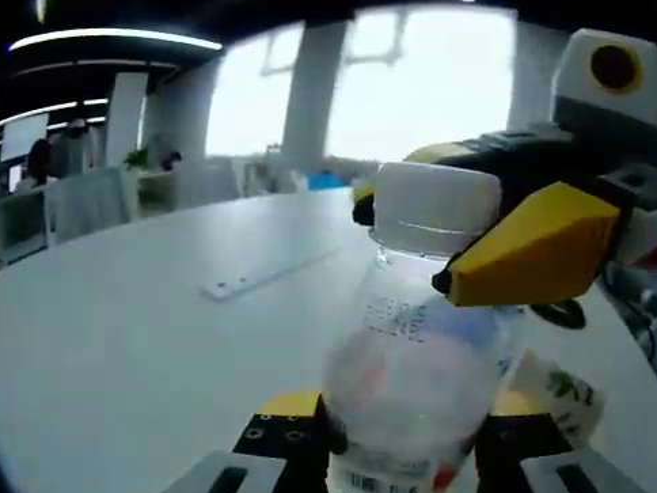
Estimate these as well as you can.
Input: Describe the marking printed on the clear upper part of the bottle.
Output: Small dark printed characters run in two lines across the clear plastic.
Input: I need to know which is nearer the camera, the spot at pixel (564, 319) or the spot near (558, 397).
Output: the spot near (558, 397)
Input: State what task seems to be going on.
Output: Gripping a bottle by its cap, possibly to open it
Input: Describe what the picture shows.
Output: Yellow-tipped robot grippers hold a clear plastic bottle with a white cap over a white table in a room with bright windows.
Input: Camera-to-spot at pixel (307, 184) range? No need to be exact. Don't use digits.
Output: one hundred ninety-eight centimetres
